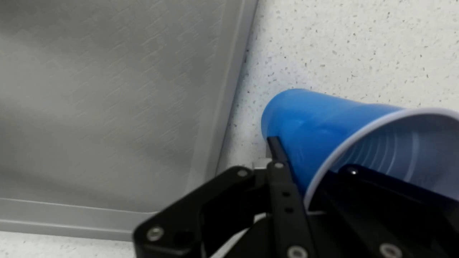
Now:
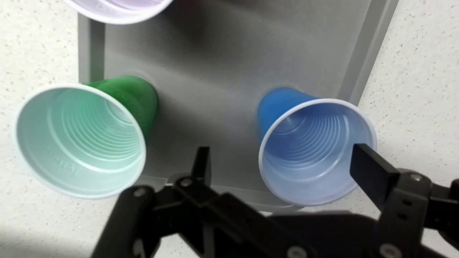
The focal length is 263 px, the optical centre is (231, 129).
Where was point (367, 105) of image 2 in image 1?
[265, 62]
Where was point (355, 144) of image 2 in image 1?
on the gripper
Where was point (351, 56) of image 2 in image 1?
out of view
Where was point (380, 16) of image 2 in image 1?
out of view
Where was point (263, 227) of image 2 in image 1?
on the gripper
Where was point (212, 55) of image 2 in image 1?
out of view
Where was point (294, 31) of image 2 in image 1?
out of view
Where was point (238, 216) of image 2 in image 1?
on the gripper
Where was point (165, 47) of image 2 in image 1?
out of view
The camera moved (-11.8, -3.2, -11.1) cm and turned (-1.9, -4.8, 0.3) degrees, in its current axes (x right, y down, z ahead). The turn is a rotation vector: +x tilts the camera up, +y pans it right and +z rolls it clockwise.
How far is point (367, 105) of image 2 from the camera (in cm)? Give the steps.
Match in image 1: (265, 62)
Lens distortion: small
With the camera's turn undone = (265, 62) rotated by (1.9, 4.8, -0.3) degrees = (288, 51)
Parallax in x = 288 - 367 = -79 px
Pixels from centre = 288 - 231 = 57 px
Depth = (focal length * move right - pixels from centre * move ahead) / parallax = (263 * (-11.8) - 57 * (-11.1)) / (-79) = (-3103.4 - (-632.7)) / (-79) = -2470.7 / (-79) = 31.3 cm
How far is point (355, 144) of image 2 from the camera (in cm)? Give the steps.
Match in image 1: it moves with the camera, so can't triangulate
Depth by eye ~ 15.8 cm
